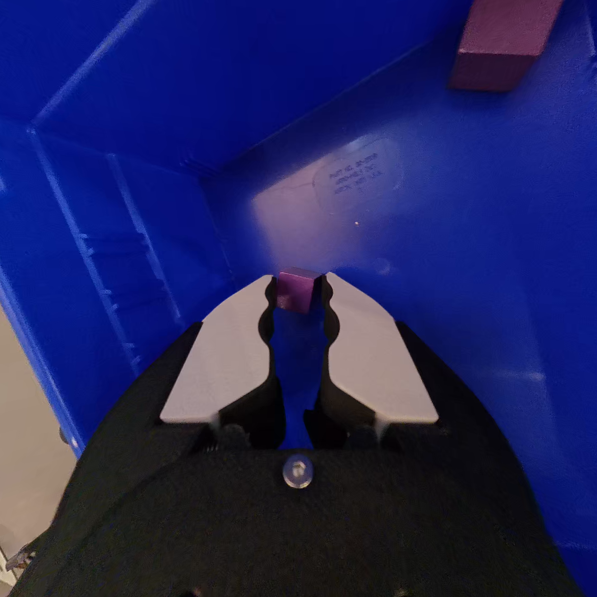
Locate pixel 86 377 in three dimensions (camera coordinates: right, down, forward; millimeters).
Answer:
(-76, 28, 90)

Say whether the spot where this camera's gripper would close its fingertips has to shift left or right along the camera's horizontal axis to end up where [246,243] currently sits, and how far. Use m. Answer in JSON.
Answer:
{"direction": "left", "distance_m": 0.034}

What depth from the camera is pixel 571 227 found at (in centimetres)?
10.6

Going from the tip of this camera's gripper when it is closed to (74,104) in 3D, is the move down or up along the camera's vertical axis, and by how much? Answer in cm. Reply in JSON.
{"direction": "up", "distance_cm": 5.8}

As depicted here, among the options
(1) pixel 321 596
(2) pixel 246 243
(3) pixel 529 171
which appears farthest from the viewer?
(2) pixel 246 243

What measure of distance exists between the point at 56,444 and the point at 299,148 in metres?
0.55

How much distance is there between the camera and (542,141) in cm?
10.4

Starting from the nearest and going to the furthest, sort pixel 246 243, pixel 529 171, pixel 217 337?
pixel 217 337 < pixel 529 171 < pixel 246 243

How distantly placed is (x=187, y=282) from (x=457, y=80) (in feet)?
0.50

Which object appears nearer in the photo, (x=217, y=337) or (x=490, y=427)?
(x=490, y=427)

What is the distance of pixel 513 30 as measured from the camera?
81 mm

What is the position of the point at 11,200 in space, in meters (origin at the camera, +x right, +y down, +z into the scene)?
(-0.096, -0.033, 0.084)

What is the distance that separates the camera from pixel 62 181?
97mm

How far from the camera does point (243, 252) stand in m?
0.16

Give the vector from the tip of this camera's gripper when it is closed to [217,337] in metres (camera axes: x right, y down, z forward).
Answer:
(-0.028, 0.024, -0.057)

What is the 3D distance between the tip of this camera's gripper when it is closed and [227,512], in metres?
0.11

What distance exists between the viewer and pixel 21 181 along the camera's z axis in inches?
3.43

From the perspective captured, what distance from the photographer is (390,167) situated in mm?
124

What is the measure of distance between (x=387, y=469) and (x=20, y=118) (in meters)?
0.15

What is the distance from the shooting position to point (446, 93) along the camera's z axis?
0.361ft

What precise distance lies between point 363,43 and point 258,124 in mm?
56

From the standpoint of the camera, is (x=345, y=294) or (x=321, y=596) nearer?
(x=321, y=596)

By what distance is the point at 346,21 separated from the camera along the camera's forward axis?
0.09 metres

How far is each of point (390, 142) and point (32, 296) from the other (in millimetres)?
157

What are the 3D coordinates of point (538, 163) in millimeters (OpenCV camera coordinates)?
(101, -57, 105)

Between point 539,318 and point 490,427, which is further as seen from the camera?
point 539,318

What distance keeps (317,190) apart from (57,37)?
4.09 inches
